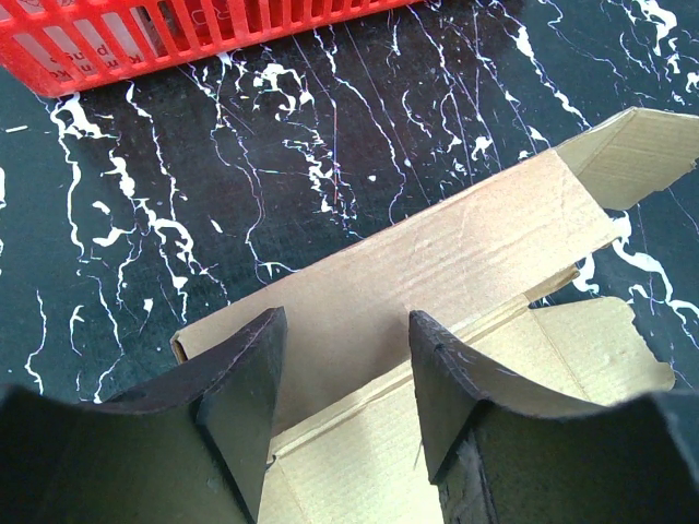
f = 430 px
- point <375, 194> to point <43, 338> straight line (cm): 21
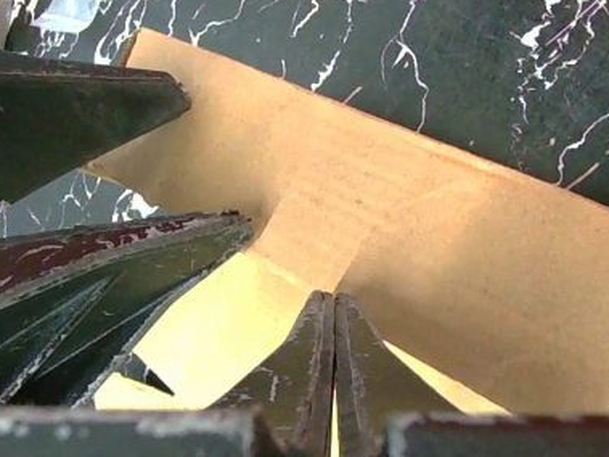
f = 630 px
- point <82, 156> to point <360, 87> straight line (cm): 12
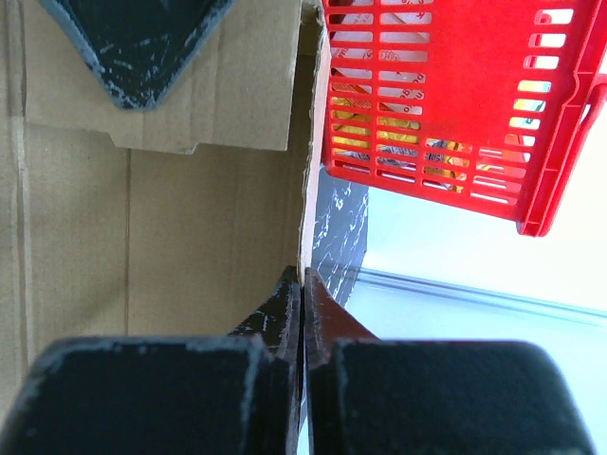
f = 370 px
- point <493, 122> to point <198, 107> straight line (cm): 30
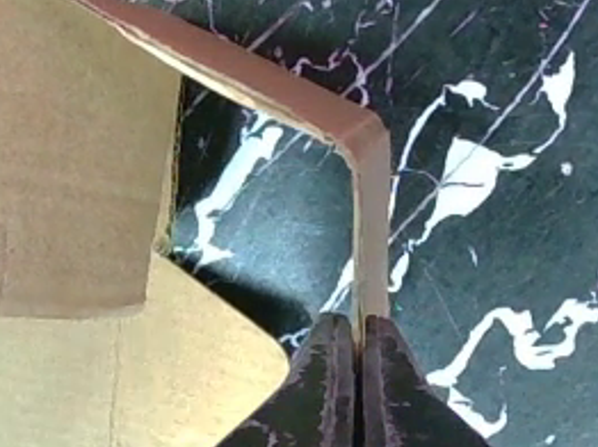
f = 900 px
- point <528, 297> to point <167, 441> straight line (cm): 9
